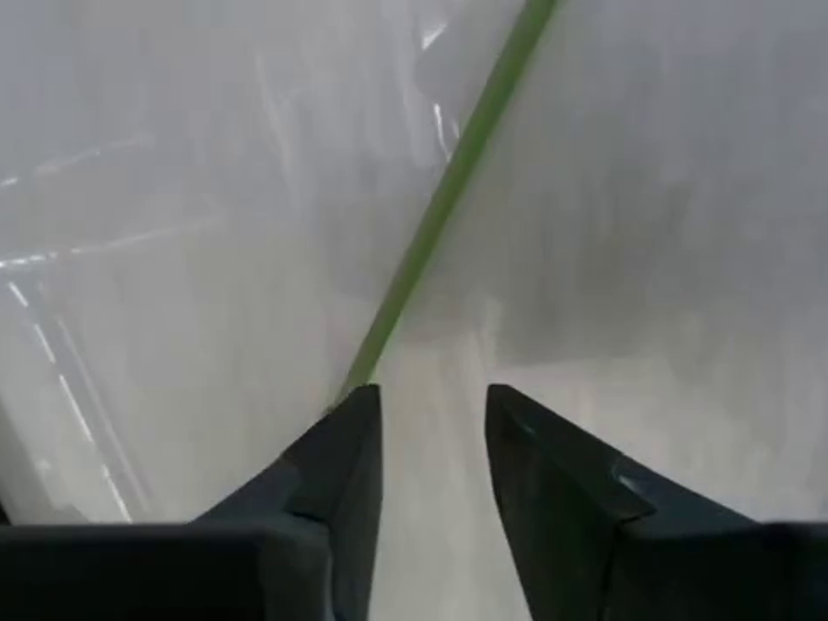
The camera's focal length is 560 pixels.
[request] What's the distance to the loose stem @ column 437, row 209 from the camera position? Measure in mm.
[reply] 117 mm.
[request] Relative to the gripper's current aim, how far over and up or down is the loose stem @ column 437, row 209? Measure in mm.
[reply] 1 mm to the right and 36 mm up.
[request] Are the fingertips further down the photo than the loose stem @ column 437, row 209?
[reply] Yes.
